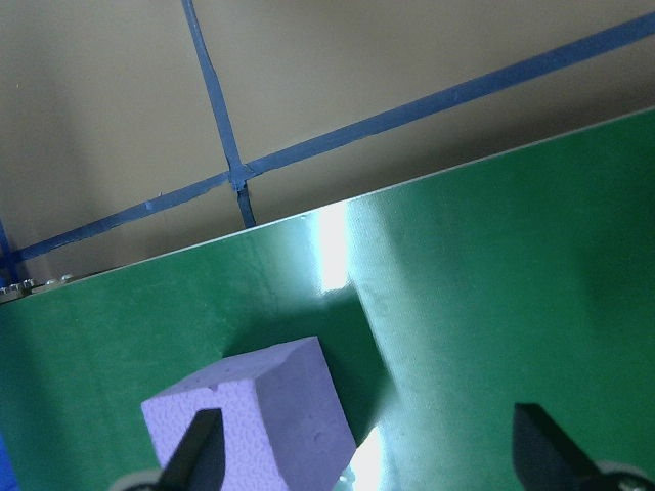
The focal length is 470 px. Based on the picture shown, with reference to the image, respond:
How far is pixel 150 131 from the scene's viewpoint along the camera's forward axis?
330mm

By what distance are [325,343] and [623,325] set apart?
4.89 inches

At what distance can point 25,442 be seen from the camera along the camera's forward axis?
319 mm

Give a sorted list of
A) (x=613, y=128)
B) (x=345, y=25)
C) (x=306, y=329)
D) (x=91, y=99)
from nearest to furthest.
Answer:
(x=613, y=128)
(x=306, y=329)
(x=345, y=25)
(x=91, y=99)

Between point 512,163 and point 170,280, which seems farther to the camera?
point 170,280

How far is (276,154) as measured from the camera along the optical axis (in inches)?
11.64

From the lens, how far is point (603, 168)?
0.567 feet

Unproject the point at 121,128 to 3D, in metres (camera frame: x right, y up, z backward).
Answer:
(-0.151, 0.084, -0.339)

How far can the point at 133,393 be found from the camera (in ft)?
0.905

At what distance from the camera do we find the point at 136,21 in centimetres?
32.1

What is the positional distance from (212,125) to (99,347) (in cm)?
15.4

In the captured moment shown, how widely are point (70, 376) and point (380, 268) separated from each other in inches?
8.44

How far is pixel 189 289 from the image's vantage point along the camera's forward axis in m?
0.252

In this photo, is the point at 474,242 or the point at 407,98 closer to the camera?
the point at 474,242

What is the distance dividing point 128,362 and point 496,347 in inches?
8.03

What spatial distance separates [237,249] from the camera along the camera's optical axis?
23.7cm

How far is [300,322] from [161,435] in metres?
0.079

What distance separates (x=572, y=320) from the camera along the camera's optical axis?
7.29 inches

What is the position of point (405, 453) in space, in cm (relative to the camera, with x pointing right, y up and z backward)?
(3.4, -9.7, -22.0)

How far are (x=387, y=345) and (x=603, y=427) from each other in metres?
0.091

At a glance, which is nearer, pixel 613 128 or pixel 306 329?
pixel 613 128

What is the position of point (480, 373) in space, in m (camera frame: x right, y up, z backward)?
(0.064, -0.055, -0.202)

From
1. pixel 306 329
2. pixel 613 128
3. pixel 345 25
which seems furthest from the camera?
pixel 345 25
